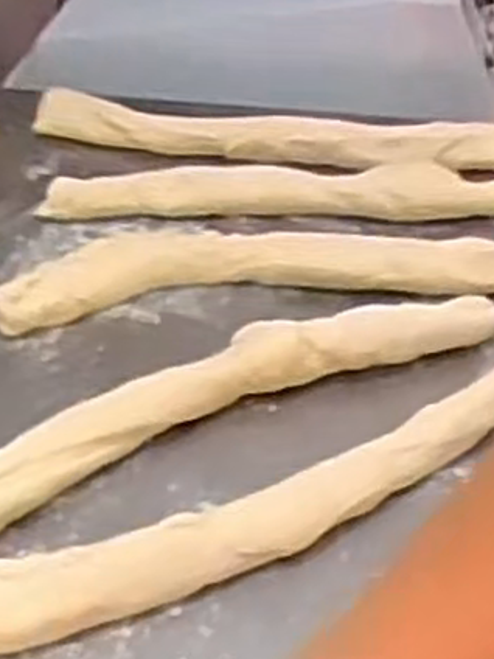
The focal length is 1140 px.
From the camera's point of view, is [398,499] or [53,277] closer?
[398,499]

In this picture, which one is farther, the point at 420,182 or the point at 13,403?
the point at 420,182

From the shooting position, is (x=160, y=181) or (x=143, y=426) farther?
(x=160, y=181)

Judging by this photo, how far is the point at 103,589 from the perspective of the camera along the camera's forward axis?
65.8 cm

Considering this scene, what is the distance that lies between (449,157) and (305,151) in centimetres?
13.3

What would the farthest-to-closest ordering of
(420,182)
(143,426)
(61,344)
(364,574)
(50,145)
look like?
1. (50,145)
2. (420,182)
3. (61,344)
4. (143,426)
5. (364,574)

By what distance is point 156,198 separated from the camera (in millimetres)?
987

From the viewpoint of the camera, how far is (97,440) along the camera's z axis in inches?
29.88

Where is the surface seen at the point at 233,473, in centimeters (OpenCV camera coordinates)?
(-0.8, 9.5, 75.8)

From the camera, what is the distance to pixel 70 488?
0.747 m

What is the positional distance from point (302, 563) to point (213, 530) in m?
0.058

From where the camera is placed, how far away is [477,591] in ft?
1.379

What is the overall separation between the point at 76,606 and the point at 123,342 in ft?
0.863

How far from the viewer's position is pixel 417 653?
43.0cm

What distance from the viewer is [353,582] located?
0.686 metres

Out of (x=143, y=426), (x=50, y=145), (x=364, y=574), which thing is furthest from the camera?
(x=50, y=145)

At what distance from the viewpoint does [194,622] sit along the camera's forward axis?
66.1cm

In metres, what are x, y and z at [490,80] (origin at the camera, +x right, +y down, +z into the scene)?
(0.283, -0.290, 1.310)

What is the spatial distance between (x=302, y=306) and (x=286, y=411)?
0.134 m

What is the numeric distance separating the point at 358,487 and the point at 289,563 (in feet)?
0.217

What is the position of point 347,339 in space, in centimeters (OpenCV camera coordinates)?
(7.2, 0.7, 81.3)

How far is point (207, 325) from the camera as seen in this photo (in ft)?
2.925

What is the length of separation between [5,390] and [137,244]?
15.8cm
